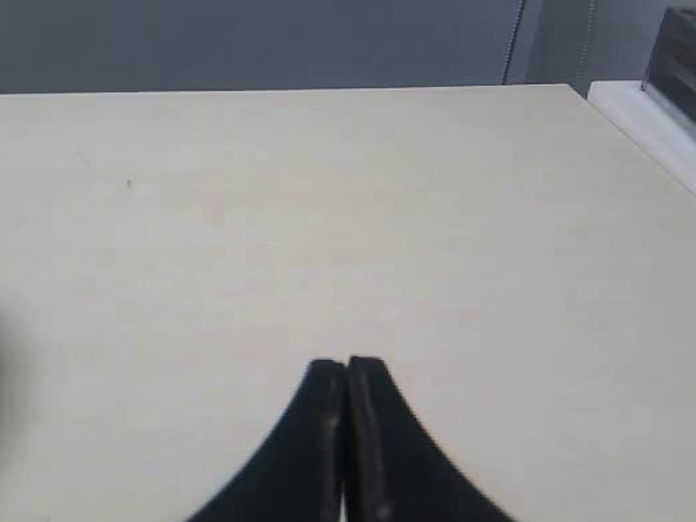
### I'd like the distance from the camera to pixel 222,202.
48.9 cm

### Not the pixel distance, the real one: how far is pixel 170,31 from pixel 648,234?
58.9 cm

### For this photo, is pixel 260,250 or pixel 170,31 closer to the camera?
Pixel 260,250

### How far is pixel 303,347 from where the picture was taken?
37.6 cm

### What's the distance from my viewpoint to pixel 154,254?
43.6 cm

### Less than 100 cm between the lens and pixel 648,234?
Yes

